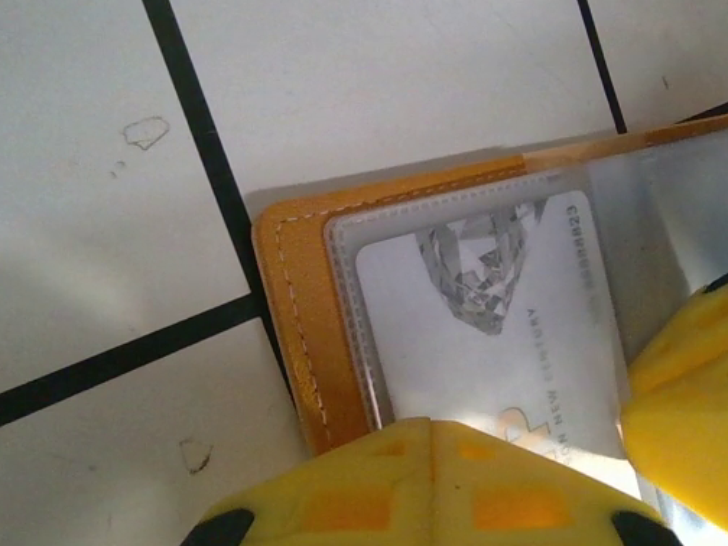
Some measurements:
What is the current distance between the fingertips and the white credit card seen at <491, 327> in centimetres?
2.5 centimeters
